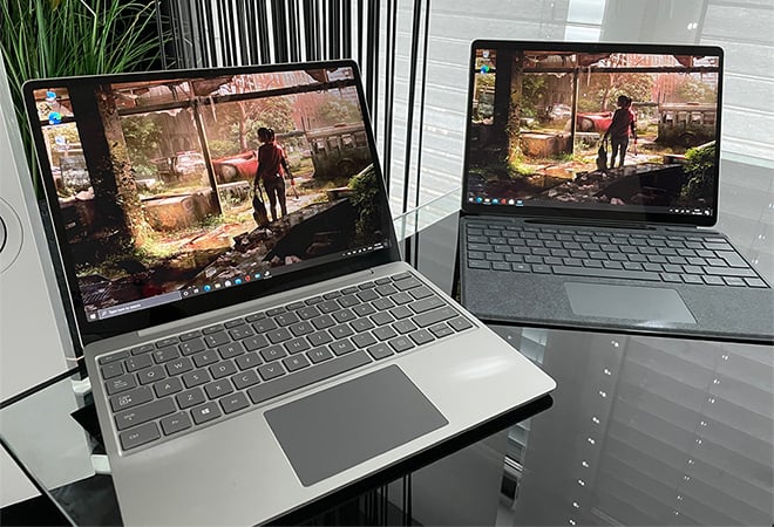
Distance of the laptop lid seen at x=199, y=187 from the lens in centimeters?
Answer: Roughly 72.2 centimetres.
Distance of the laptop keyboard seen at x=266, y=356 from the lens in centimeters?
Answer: Roughly 68.3 centimetres.
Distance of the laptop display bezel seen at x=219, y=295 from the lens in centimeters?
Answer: Roughly 73.3 centimetres.
